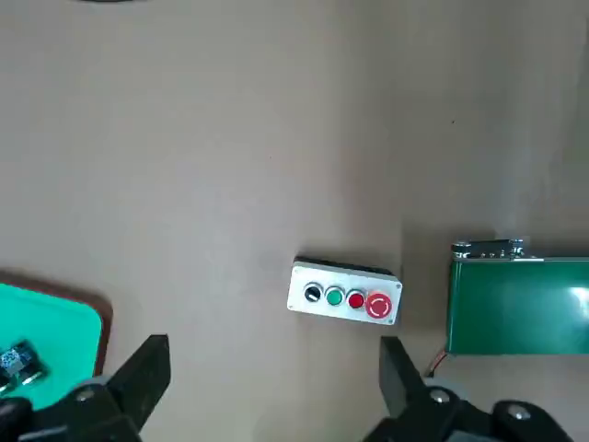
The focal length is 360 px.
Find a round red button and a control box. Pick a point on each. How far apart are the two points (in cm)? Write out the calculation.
Round red button: pixel (379, 306), depth: about 52.9 cm
Control box: pixel (326, 287), depth: about 54.6 cm
Offset in the image plane: about 8.2 cm
Depth offset = 54.6 - 52.9 = 1.7 cm
Straight-line distance = sqrt(offset in the image plane^2 + depth offset^2) = sqrt(8.2^2 + 1.7^2) = 8.4 cm
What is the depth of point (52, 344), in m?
0.630
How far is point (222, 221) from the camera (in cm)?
60.1
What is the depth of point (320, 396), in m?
0.648
